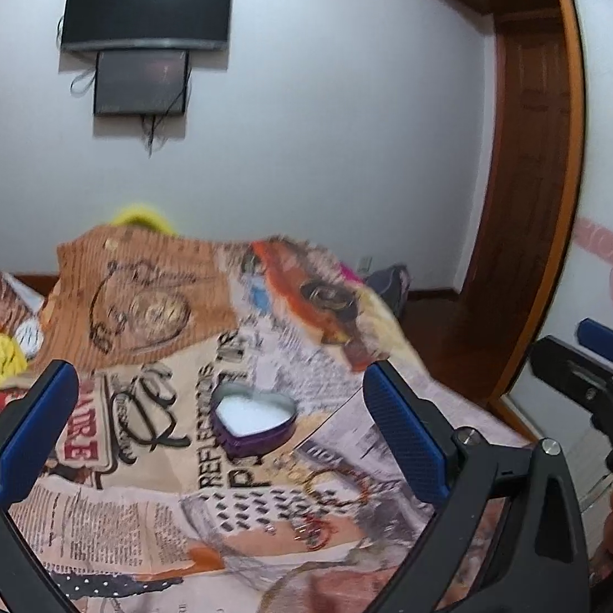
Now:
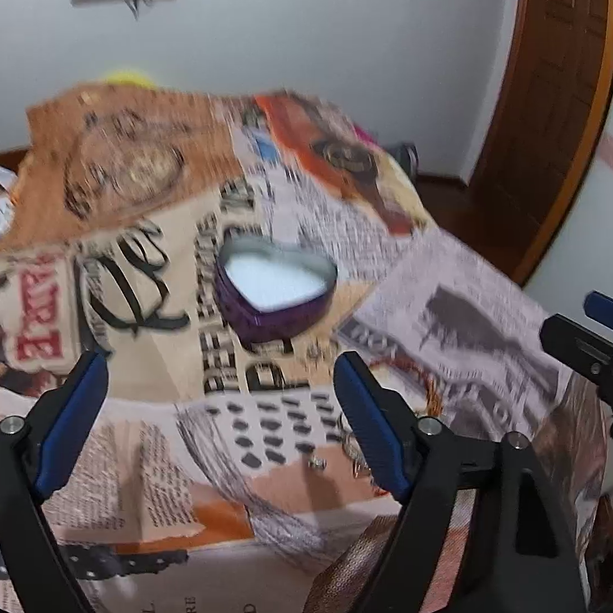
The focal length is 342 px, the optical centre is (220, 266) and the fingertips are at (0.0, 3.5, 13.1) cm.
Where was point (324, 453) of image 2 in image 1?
[276, 524]
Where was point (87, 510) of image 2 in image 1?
[117, 553]
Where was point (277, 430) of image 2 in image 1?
[245, 510]
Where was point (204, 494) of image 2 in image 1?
[195, 544]
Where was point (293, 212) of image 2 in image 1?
[273, 361]
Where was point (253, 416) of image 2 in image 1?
[230, 502]
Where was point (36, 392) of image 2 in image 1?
[83, 480]
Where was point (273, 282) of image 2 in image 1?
[251, 416]
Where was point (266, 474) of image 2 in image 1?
[235, 534]
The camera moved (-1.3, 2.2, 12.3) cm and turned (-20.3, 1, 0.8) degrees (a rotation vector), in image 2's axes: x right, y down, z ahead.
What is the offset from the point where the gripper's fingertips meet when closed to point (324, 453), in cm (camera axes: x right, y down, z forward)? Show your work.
Match in image 1: (276, 524)
Lens distortion: too large to triangulate
Depth by eye: about 16.4 cm
Right of the camera: about 5.8 cm
Down from the camera: about 10.4 cm
Offset = (right, down, depth) - fingertips = (5.8, 10.4, 16.4) - (0.0, 3.5, 13.1) = (5.8, 6.9, 3.3) cm
If I closed now, would that point be between the fingertips? no
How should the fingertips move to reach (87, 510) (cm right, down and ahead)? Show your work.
Match in image 1: (117, 553)
Lens distortion: too large to triangulate
Depth by eye: about 13.8 cm
Right of the camera: about -7.1 cm
Down from the camera: about 13.1 cm
Offset = (right, down, depth) - fingertips = (-7.1, 13.1, 13.8) - (0.0, 3.5, 13.1) = (-7.1, 9.6, 0.7) cm
If I closed now, would that point be between the fingertips? no
